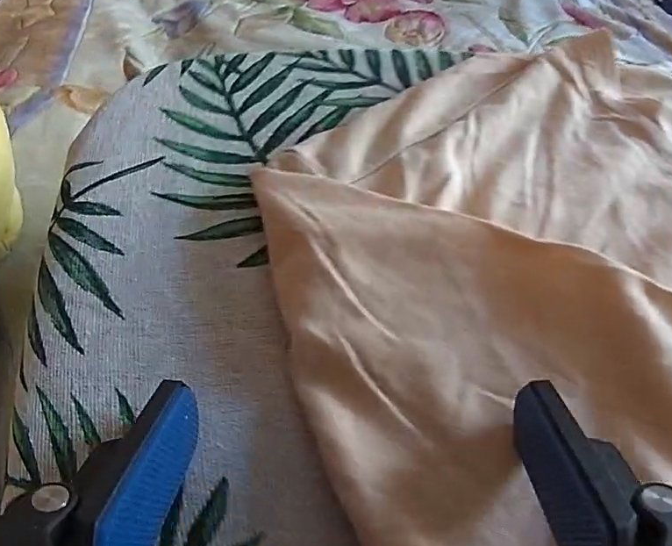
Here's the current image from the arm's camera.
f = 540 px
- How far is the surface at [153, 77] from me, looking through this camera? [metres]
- Around 0.194m.
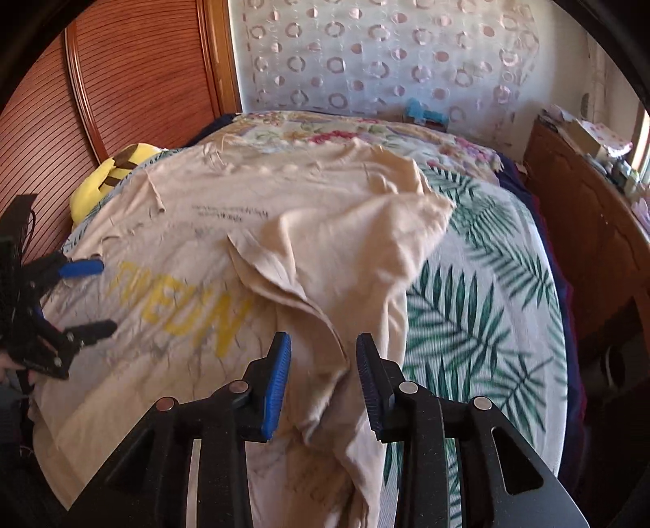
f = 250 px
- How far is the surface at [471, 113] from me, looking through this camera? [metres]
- Around 1.243m.
